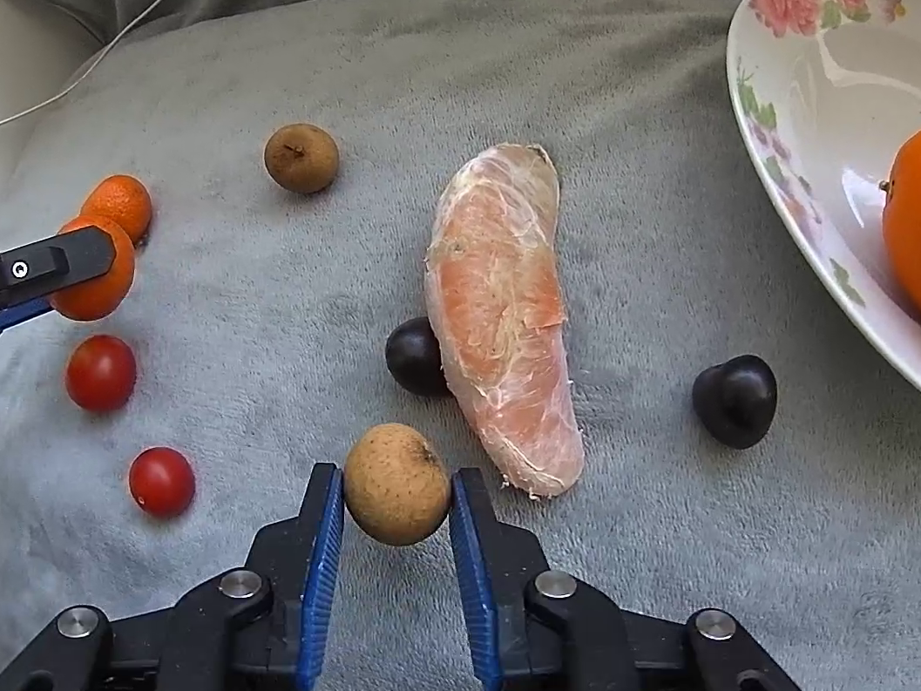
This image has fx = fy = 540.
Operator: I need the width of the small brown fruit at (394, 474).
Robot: Roughly 2.3 centimetres.
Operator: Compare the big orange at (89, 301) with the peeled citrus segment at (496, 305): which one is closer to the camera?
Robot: The peeled citrus segment.
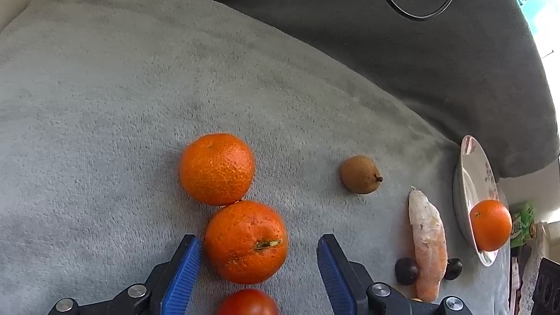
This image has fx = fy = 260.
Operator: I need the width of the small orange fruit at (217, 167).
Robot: Roughly 3.6 centimetres.
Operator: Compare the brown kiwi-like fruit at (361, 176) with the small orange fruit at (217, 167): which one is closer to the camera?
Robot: The small orange fruit.
